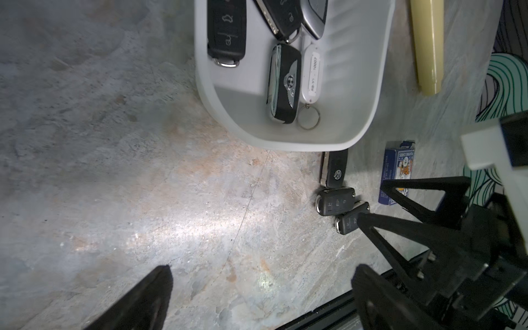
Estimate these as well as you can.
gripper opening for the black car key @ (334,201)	33 millimetres
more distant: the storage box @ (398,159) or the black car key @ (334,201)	the storage box
